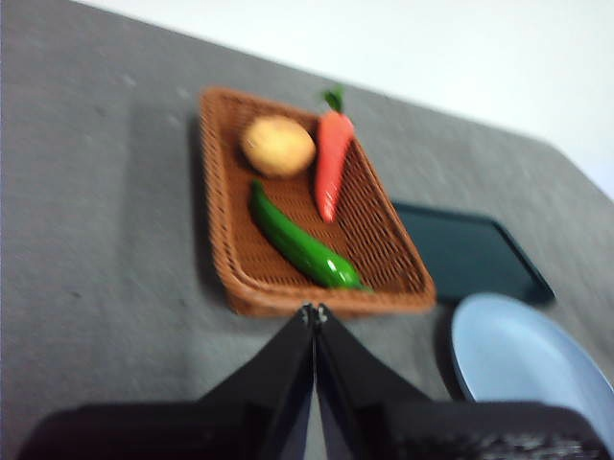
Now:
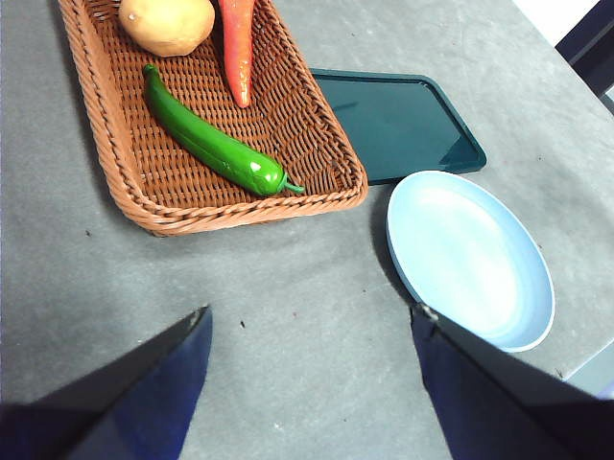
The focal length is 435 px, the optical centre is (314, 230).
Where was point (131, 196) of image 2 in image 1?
[230, 269]
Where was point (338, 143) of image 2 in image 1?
[408, 255]
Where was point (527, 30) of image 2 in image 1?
[594, 192]
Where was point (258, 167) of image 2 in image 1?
[335, 267]
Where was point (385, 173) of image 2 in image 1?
[450, 292]
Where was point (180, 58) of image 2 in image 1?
[281, 181]
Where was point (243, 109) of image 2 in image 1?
[326, 224]
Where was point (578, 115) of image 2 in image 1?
out of view
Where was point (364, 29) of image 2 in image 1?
[436, 176]
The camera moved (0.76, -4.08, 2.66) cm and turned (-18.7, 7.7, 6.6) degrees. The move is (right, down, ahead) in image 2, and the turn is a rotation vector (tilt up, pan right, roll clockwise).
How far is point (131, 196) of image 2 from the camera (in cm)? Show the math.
Match in image 1: (230, 269)
Lens distortion: small
Without the rotation = (230, 269) rotated by (18.7, -7.7, -6.6) degrees = (161, 138)
Shift in y = 138 − 196 = -58 px
Pixels from centre = 138 − 230 = -92 px
Depth = (focal length × move down − pixels from centre × move ahead) ÷ shift = (435 × (-4.08) − (-92) × 2.66) ÷ (-58) = (-1774.8 − (-244.72)) ÷ (-58) = -1530.08 ÷ (-58) = 26.4 cm
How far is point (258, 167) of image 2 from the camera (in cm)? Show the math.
Match in image 1: (335, 267)
Lens distortion: small
Without the rotation = (335, 267) rotated by (18.7, -7.7, -6.6) degrees = (272, 124)
Shift in y = 124 − 167 = -43 px
Pixels from centre = 124 − 230 = -106 px
Depth = (focal length × move down − pixels from centre × move ahead) ÷ shift = (435 × (-4.08) − (-106) × 2.66) ÷ (-43) = (-1774.8 − (-281.96)) ÷ (-43) = -1492.84 ÷ (-43) = 34.7 cm
